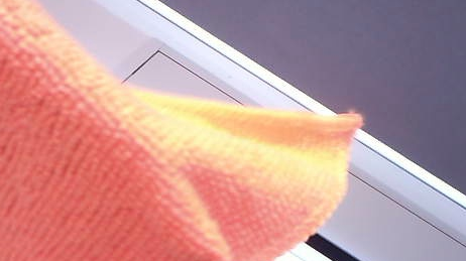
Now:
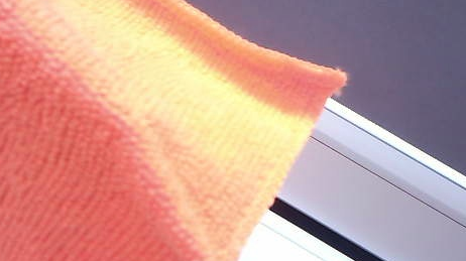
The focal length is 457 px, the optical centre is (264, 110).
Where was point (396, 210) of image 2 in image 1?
[399, 227]
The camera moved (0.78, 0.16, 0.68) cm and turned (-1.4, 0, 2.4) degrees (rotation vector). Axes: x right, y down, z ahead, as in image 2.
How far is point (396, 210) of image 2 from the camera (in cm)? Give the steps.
Match in image 1: (399, 227)
Lens distortion: small
Without the rotation = (399, 227) rotated by (1.4, 0, -2.4) degrees = (403, 209)
Parallax in x = 403 - 396 = 7 px, too small to triangulate
Estimated depth: about 40.2 cm
